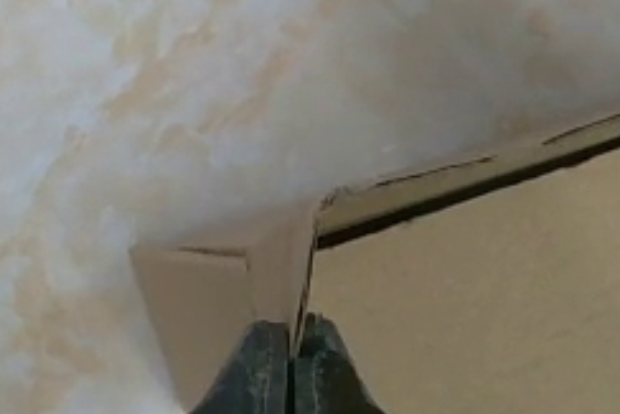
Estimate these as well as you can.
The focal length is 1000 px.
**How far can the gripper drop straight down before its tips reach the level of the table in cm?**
21.2

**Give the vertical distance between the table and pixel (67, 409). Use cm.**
0.0

